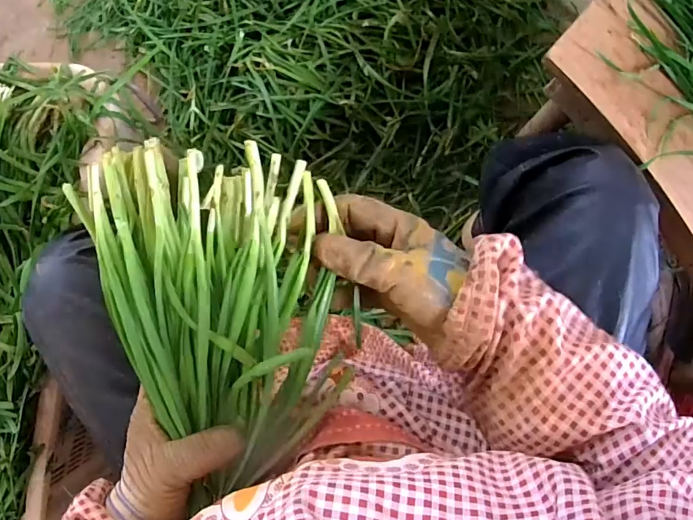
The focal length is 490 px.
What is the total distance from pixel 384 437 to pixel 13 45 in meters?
1.14

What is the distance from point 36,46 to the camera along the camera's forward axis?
852mm

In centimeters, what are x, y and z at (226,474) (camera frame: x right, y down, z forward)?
(-7.7, 14.6, 30.0)

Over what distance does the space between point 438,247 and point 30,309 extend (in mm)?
336

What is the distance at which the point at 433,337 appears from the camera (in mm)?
300

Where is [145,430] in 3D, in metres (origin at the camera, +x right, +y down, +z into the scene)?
(-0.138, 0.120, 0.304)

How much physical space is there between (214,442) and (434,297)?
16.4 centimetres

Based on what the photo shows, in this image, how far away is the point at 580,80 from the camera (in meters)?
0.39

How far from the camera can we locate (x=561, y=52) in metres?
0.39

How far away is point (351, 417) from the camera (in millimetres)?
306

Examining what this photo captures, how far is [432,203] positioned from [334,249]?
20.49 inches

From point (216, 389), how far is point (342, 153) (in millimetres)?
549

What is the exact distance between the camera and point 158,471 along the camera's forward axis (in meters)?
0.27

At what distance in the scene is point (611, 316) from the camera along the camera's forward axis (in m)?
0.34

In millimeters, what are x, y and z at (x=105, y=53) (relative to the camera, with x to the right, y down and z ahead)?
(-461, -437, 836)

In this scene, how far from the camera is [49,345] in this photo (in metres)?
0.35

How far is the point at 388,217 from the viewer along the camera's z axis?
1.020 ft
